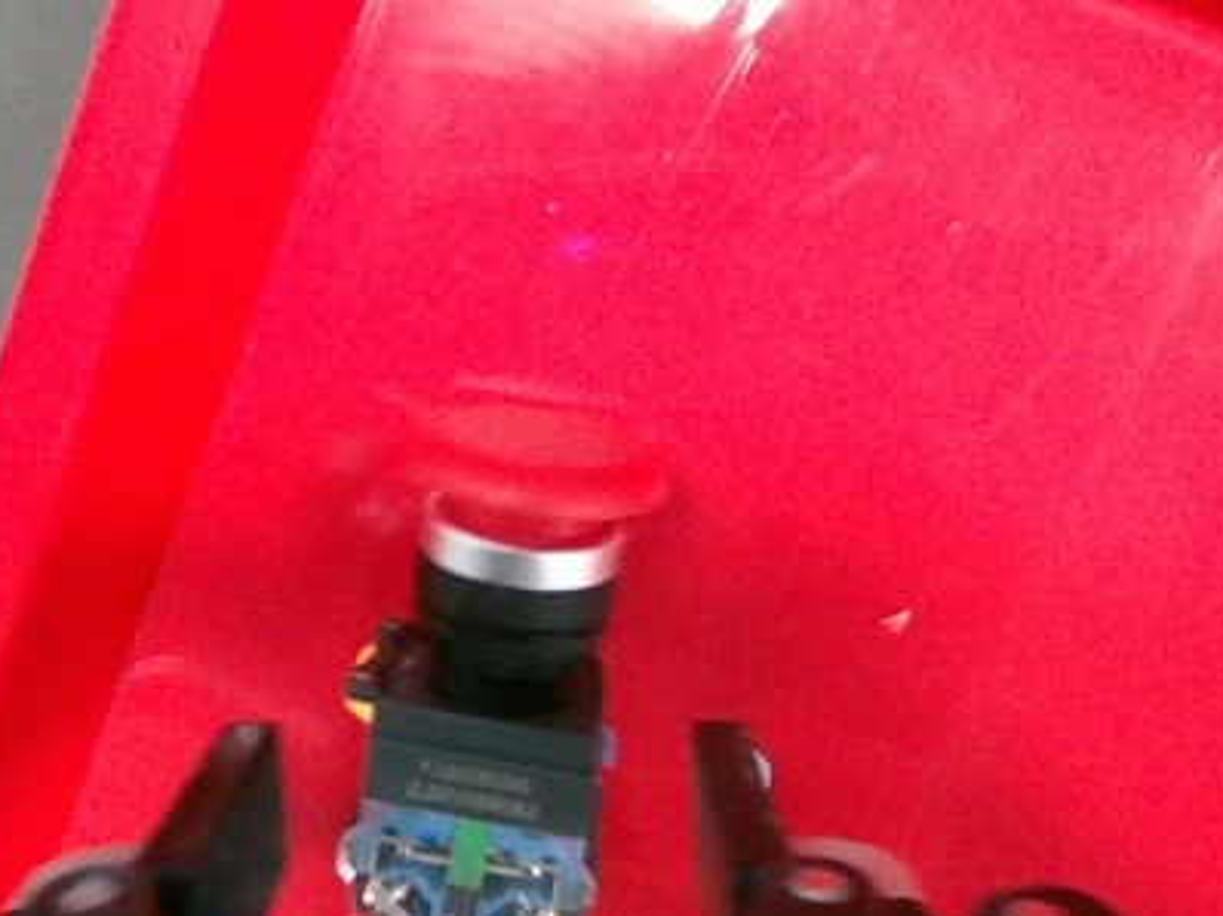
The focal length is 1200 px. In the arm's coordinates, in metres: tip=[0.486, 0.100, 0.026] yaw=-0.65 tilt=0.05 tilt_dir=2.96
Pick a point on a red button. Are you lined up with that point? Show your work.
Red button: pixel (487, 693)
Where the gripper would land: (488, 829)
Error right in the image ≈ 0.000 m
Error up in the image ≈ 0.019 m
Image right, in the arm's axes = (cos(yaw), sin(yaw)) = (cos(-0.65), sin(-0.65)) = (0.796, -0.605)
Image up, in the arm's axes = (-sin(yaw), cos(yaw)) = (0.605, 0.796)
Move = error right * image right + error up * image up = 0.000 * (0.796, -0.605) + 0.019 * (0.605, 0.796) = (0.011, 0.015) m
Target = tip + move = (0.486, 0.100) + (0.011, 0.015) = (0.497, 0.115) m
Length of the move = sqrt(0.011^2 + 0.015^2) = 0.019 m
Lined up (within 0.02 m)? 0.019 < 0.02, so yes
